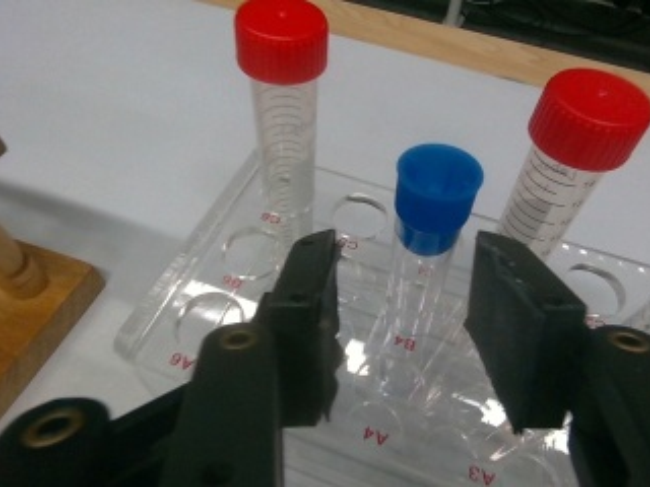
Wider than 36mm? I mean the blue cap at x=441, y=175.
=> No.
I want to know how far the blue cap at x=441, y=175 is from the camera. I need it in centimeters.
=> The blue cap at x=441, y=175 sits about 8.4cm away.
